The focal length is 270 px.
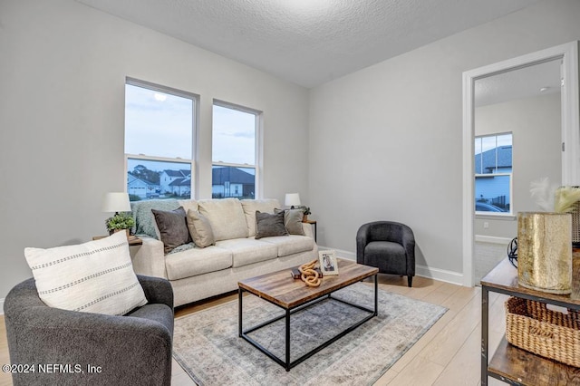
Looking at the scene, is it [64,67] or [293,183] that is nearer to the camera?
[64,67]

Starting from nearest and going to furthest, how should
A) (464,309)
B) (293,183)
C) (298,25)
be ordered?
(464,309)
(298,25)
(293,183)

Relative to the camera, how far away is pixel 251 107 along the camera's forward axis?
13.9 feet

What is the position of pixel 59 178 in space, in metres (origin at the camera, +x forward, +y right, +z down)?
(2.66, -2.28, -0.15)

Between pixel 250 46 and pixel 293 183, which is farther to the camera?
pixel 293 183

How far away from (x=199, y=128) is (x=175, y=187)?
866 mm

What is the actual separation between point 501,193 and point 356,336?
5.73 m

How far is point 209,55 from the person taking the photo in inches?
147

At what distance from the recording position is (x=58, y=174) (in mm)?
2652

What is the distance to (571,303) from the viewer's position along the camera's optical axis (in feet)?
2.80

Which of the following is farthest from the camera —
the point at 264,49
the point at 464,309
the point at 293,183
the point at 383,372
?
the point at 293,183

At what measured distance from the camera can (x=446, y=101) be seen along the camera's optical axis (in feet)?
11.1

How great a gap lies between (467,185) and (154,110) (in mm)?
3964

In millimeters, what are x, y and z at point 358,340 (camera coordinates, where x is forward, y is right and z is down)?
(2027, 517, 1114)

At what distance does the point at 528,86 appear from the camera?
4645 millimetres

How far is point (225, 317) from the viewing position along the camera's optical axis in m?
2.42

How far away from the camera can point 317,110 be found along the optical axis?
4.95 m

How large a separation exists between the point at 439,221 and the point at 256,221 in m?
2.38

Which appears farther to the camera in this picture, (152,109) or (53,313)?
(152,109)

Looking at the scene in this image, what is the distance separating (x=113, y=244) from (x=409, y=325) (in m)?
2.28

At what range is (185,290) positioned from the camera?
2.53 meters

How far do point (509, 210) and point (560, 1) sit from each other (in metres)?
4.37

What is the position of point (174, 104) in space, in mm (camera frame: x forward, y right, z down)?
(3574, -1540, -1178)
